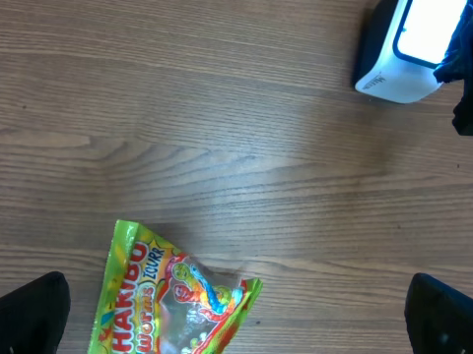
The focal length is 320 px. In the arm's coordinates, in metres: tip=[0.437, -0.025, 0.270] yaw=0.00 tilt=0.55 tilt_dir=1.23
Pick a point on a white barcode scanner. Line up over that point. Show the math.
White barcode scanner: pixel (412, 25)
Spot straight below the gripper: (182, 221)
Error right in the picture ≈ 0.236 m
Error up in the picture ≈ 0.217 m
Picture right, in the arm's axes = (cos(yaw), sin(yaw)) = (cos(0.00), sin(0.00)) = (1.000, 0.000)
Picture up, in the arm's axes = (-sin(yaw), cos(yaw)) = (0.000, 1.000)
Move = error right × picture right + error up × picture up = 0.236 × (1.000, 0.000) + 0.217 × (0.000, 1.000) = (0.236, 0.217) m
Goal = tip + move = (0.437, -0.025) + (0.236, 0.217) = (0.673, 0.192) m
Distance to move = √(0.236² + 0.217²) = 0.321 m
Lined up to begin with (within 0.02 m)? 0.321 ≥ 0.02, so no
